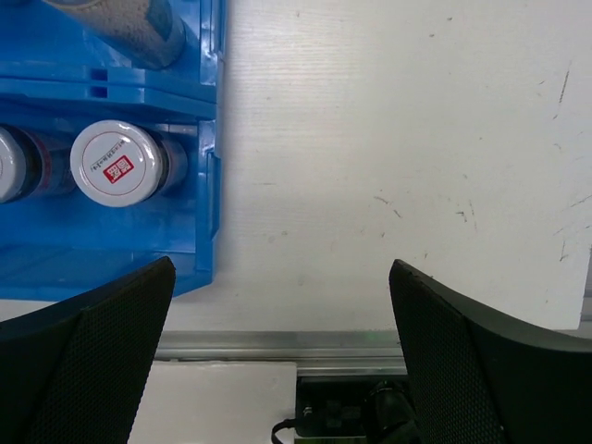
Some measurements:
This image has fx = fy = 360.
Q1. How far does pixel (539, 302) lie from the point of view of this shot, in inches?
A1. 15.4

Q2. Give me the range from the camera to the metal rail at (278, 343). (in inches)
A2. 15.3

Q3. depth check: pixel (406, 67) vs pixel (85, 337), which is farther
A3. pixel (406, 67)

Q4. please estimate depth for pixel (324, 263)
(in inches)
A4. 14.7

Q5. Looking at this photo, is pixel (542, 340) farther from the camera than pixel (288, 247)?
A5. no

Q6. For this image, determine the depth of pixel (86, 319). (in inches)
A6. 3.5

